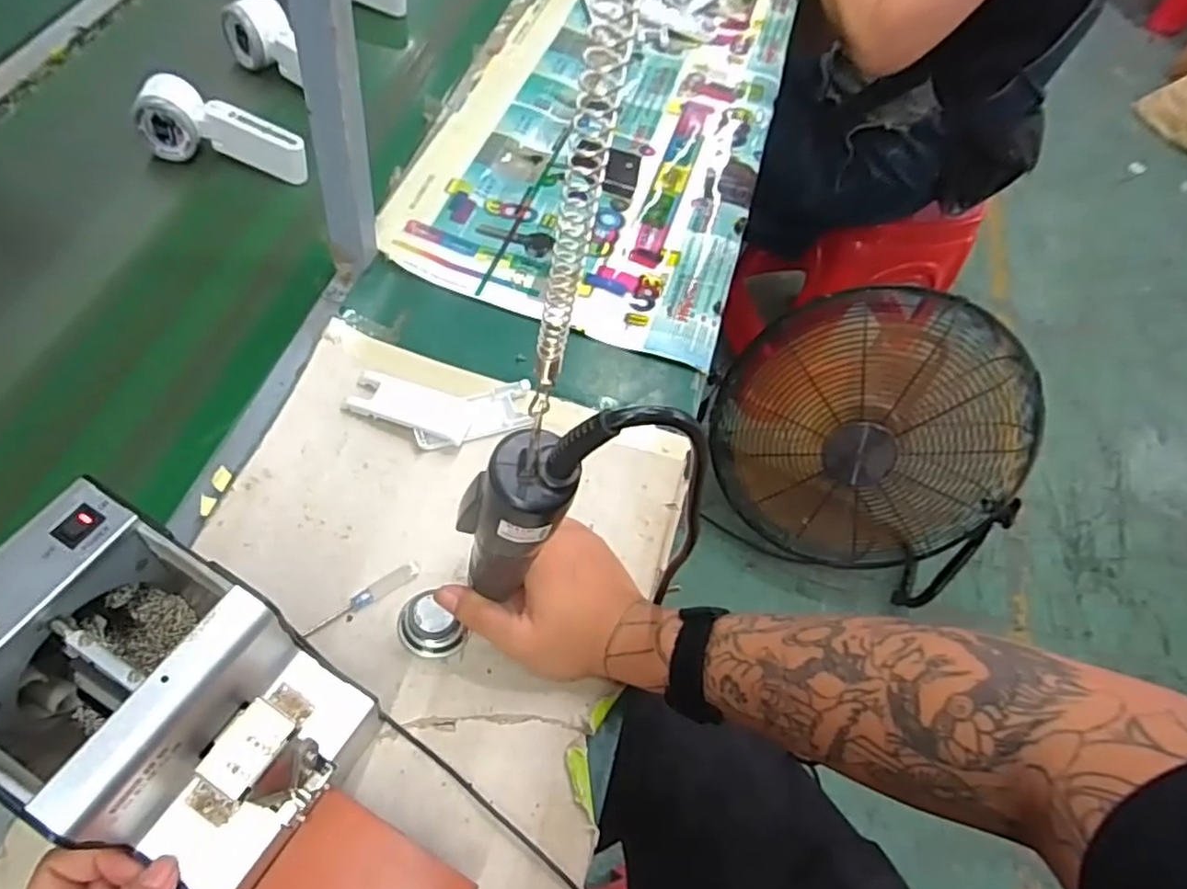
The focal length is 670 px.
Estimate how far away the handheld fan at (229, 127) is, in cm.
67.8
